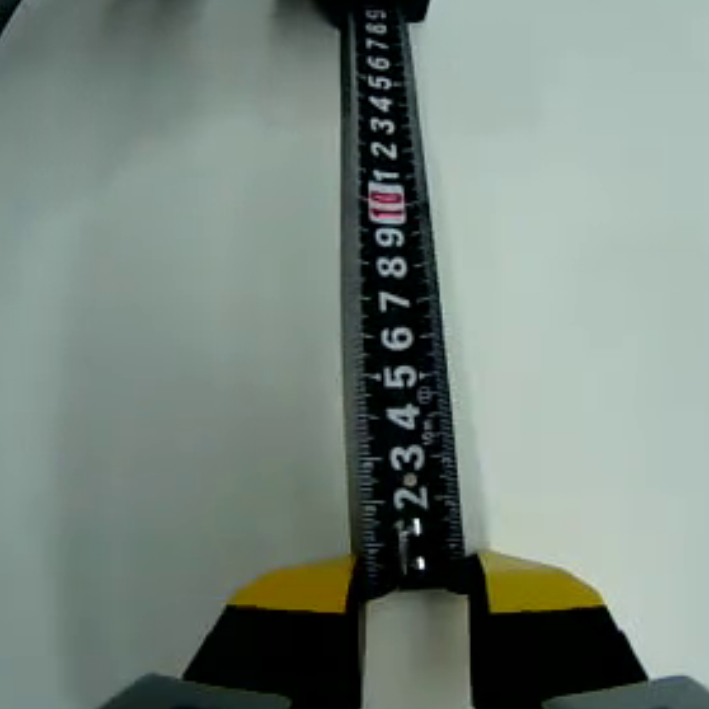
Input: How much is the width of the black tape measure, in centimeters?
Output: Around 2.2 cm
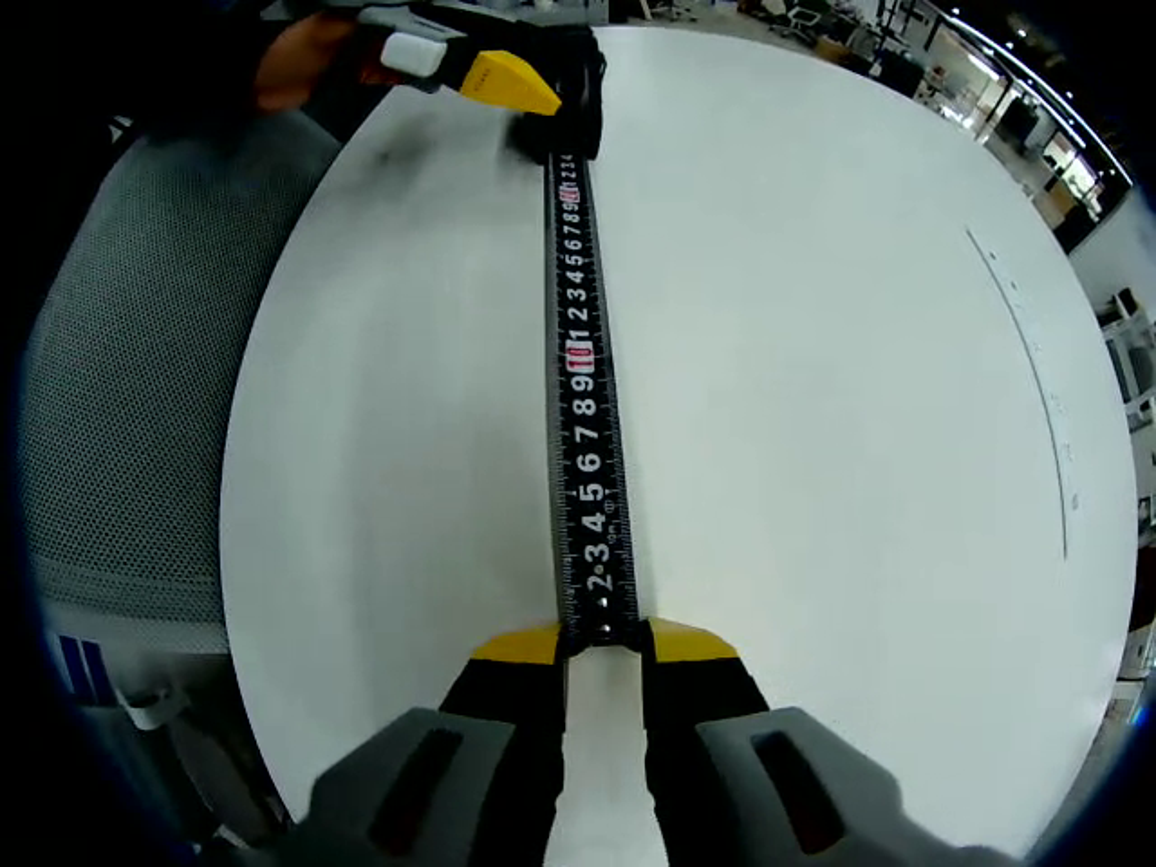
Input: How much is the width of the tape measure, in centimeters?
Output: Around 2.3 cm
